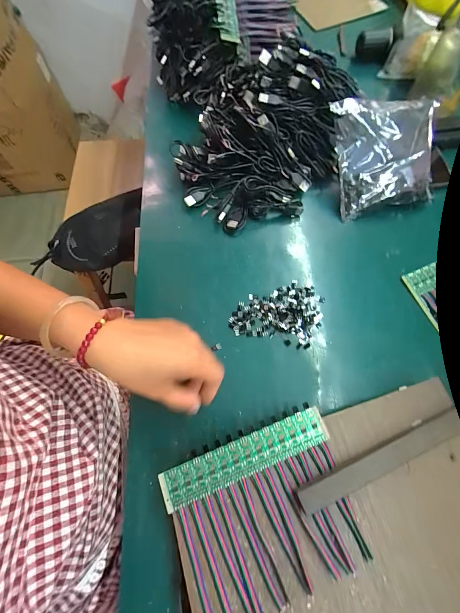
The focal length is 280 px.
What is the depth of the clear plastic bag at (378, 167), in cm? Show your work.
Opposite edges: (354, 98), (354, 219)
Actual size ≈ 16.6 cm
Apparent size = 219 - 98 = 121 px
Depth = focal length * actual size / apparent size = 280 * 16.6 / 121 = 38.4 cm
